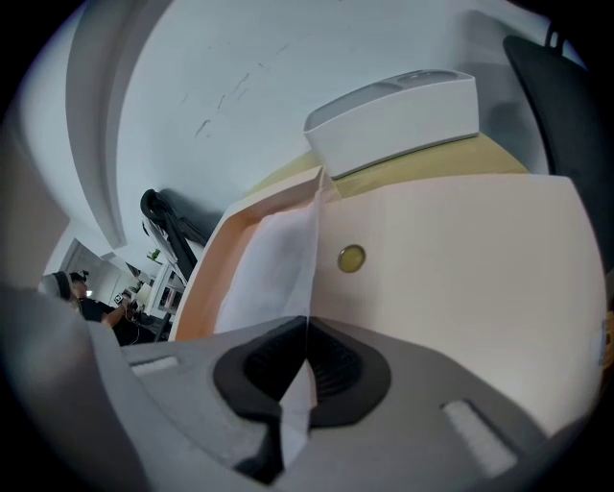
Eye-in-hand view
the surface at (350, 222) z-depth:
0.16 m
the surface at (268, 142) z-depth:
0.36 m
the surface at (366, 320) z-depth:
0.11 m
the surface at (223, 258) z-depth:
0.23 m
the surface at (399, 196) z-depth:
0.14 m
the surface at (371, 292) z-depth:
0.11 m
